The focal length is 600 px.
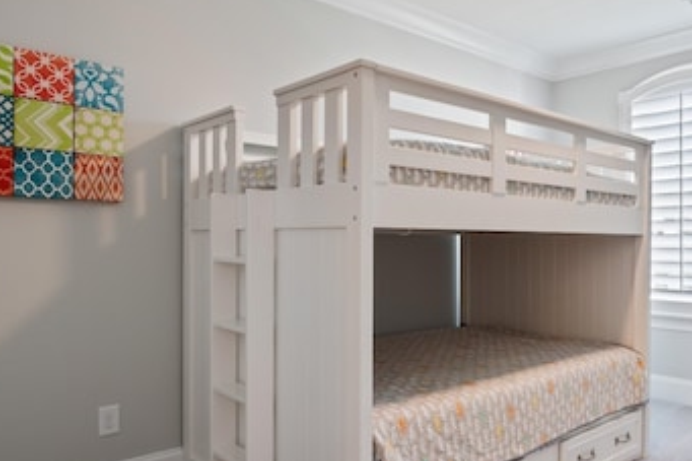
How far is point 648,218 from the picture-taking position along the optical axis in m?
2.93

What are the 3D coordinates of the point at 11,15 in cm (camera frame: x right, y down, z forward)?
(-124, -82, 258)

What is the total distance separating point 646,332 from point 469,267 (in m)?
1.33

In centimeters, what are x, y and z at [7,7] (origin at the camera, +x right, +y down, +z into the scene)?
(-125, -85, 257)

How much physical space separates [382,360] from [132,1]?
193 centimetres

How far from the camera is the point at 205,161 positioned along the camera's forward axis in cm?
286

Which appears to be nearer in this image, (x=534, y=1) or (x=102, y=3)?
(x=102, y=3)

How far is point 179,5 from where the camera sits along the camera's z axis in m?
2.95

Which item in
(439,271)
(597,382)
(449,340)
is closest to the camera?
(597,382)

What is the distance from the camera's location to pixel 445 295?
13.0 feet

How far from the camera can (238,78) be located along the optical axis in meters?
3.13

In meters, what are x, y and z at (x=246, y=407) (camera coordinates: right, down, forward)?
(-0.33, 0.62, 2.18)

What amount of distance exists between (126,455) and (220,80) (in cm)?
176

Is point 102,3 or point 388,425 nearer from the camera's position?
point 388,425

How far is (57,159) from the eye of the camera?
103 inches

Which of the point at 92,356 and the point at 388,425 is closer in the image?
the point at 388,425

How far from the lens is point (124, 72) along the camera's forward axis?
9.22 ft

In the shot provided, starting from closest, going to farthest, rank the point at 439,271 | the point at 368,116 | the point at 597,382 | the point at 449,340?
the point at 368,116
the point at 597,382
the point at 449,340
the point at 439,271

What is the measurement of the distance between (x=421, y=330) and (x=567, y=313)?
3.11ft

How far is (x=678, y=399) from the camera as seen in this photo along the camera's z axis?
3.73 metres

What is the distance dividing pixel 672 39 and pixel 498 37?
1.21 metres

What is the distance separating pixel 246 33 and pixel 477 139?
156 centimetres

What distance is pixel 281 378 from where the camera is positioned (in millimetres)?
2168
